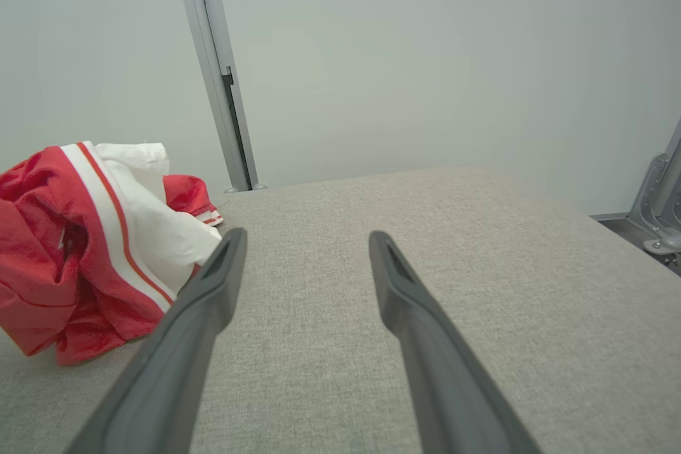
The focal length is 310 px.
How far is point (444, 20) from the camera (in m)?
0.582
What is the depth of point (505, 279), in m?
0.239
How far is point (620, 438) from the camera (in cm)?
14.3
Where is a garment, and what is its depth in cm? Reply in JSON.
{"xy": [66, 250], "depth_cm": 17.2}
